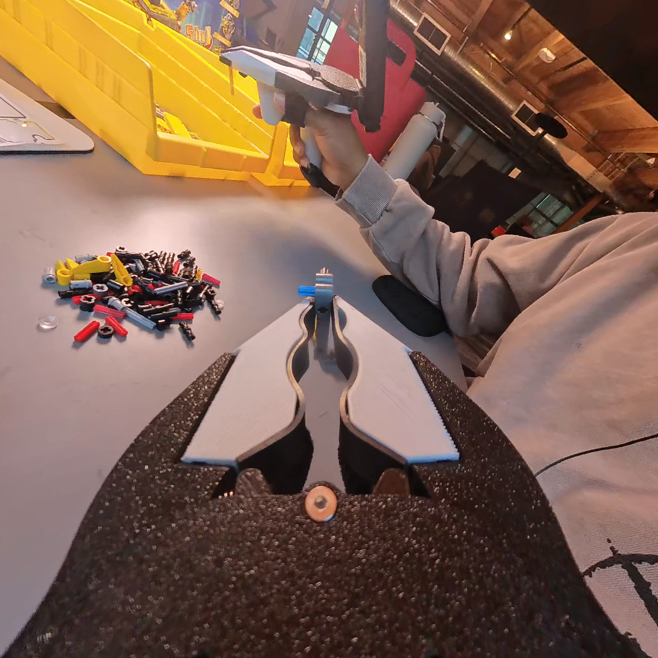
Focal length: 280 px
Q: What depth does the camera see the grey table @ (x=249, y=231) at? Report lengths in mm. Digits only.
A: 353
Q: What's the depth of point (x=566, y=426) in this frame? Report lengths in mm. Digits only.
A: 215
Q: Tell which is farther away: point (x=179, y=46) or the blue pin @ (x=305, y=291).
A: point (x=179, y=46)
Q: How far is point (x=555, y=39) from me, looking through this camera? Report lengths in mm. Digits only.
A: 3786
Q: Which is farther out, point (x=583, y=350) or point (x=302, y=256)?
A: point (x=302, y=256)
Q: Could you check if point (x=137, y=233) is closer to the camera than 200mm? Yes or no?
A: no
Q: How far does point (x=51, y=517) lie from the point of view of this shot? Report lengths in mm. Digits only.
A: 110
Q: Now find how far the grey table @ (x=249, y=231) is from the blue pin @ (x=305, y=291). Report lengths in mm. Digits only.
A: 259
